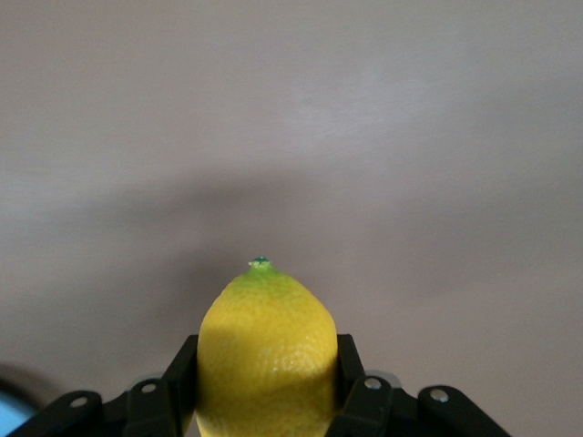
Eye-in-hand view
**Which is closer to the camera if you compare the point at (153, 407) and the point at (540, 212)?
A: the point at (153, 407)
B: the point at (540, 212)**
A

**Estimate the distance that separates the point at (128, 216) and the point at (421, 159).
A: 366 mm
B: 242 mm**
B

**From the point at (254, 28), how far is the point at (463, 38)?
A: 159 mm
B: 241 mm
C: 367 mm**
A

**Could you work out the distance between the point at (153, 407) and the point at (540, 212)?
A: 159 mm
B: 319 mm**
B

